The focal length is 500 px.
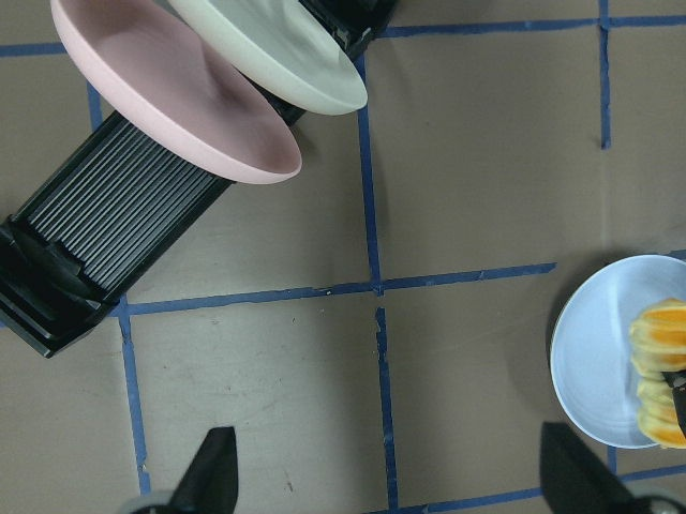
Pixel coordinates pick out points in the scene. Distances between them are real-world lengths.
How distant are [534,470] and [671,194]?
1.064 ft

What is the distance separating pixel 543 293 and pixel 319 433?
0.882 ft

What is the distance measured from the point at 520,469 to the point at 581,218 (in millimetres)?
274

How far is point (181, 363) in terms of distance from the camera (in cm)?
48.3

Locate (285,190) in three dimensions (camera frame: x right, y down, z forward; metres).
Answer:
(-0.062, -0.062, 0.470)

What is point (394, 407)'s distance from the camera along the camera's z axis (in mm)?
513

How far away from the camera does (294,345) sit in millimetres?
493

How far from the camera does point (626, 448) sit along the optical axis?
0.529 metres

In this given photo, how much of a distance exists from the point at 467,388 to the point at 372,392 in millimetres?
100

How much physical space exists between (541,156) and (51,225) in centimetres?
46.2

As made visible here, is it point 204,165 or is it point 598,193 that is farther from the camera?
point 598,193

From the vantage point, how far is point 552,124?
1.604ft

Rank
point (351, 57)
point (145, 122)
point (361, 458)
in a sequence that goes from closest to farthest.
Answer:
point (145, 122) < point (351, 57) < point (361, 458)

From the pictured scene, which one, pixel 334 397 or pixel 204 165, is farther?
pixel 334 397

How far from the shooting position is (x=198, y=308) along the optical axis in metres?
0.478

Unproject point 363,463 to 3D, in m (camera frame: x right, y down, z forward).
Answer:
(0.012, 0.214, 0.517)

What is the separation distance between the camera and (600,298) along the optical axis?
0.514 m

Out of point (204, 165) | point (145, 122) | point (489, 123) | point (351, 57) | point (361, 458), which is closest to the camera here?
point (145, 122)

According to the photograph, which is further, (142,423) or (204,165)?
(142,423)

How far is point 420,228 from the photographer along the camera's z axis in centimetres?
49.0

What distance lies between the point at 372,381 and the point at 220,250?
199mm

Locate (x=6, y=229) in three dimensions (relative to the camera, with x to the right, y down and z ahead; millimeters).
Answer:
(-299, -23, 432)

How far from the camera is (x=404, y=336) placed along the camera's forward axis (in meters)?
0.504
